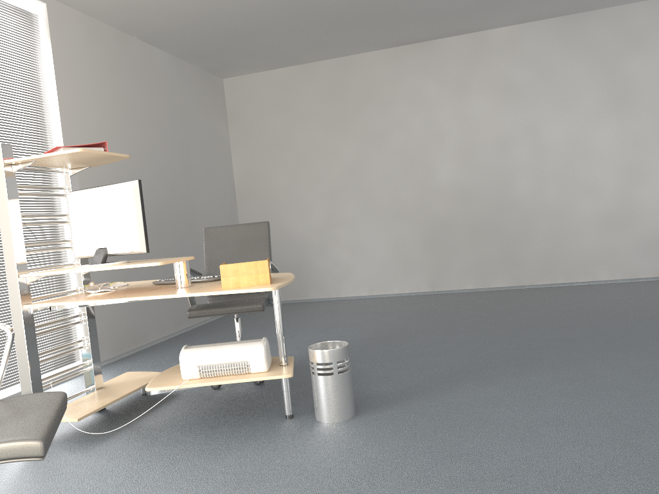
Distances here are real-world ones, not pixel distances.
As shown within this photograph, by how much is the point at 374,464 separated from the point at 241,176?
564 centimetres

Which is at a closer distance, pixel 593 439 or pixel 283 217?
pixel 593 439

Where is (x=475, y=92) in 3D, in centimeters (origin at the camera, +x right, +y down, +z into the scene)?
(170, -179, 661)

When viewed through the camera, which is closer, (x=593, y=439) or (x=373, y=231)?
(x=593, y=439)

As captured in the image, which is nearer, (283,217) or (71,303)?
(71,303)

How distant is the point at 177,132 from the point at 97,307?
231 cm

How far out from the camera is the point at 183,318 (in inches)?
237

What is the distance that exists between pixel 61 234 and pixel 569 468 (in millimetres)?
3965

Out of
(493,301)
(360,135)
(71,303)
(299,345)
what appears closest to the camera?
(71,303)

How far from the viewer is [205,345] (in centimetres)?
290

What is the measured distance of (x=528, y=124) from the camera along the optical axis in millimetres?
6481

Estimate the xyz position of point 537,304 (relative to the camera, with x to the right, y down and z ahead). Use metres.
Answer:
(2.00, 0.55, 5.48)

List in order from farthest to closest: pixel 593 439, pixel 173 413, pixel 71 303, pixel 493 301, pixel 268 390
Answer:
pixel 493 301 > pixel 268 390 > pixel 173 413 > pixel 71 303 > pixel 593 439

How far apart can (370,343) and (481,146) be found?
319 centimetres

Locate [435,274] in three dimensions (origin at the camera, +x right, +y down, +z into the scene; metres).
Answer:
(1.28, 0.34, 6.89)

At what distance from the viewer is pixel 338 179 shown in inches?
281

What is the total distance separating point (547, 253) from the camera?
21.4 ft

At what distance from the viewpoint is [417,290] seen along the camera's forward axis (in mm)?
6960

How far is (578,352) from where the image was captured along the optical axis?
3.67 metres

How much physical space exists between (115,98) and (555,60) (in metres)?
4.67

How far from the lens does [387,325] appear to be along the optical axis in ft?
17.1

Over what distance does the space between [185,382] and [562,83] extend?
546 centimetres

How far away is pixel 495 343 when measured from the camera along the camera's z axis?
4.11 meters
